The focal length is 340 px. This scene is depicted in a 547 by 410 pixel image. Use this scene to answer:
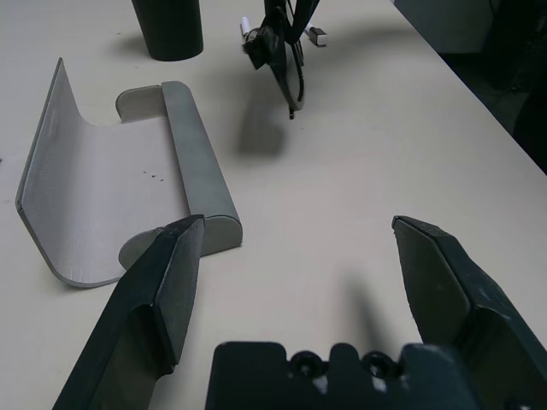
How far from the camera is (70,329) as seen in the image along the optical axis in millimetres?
142

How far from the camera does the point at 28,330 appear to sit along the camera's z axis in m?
0.142

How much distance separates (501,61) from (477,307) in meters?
2.500

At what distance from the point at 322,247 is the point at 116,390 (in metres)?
0.117

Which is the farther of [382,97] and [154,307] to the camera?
[382,97]

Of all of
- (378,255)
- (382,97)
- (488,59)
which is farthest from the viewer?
(488,59)

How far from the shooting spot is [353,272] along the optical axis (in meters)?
0.157

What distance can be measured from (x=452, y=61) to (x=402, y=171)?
2522mm

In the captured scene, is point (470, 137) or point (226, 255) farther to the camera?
point (470, 137)

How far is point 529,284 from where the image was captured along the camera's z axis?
0.148 m

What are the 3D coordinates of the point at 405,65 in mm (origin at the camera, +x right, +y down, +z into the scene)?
(128, -137, 326)

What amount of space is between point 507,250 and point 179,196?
17.5 cm

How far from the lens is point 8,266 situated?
16.7cm

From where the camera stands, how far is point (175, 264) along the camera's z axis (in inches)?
3.66

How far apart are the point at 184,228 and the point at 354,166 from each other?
0.137m

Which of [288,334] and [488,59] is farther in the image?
[488,59]

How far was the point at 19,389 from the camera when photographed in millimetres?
125

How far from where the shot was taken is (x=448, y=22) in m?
2.090

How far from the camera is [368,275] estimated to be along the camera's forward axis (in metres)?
0.155

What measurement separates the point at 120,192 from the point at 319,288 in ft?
0.432

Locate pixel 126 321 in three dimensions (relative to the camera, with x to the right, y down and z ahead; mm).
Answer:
(-32, 25, 73)

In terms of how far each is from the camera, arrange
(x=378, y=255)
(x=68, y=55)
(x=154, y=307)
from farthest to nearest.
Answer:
1. (x=68, y=55)
2. (x=378, y=255)
3. (x=154, y=307)

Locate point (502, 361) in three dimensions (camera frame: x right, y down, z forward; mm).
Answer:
(48, 33, 71)
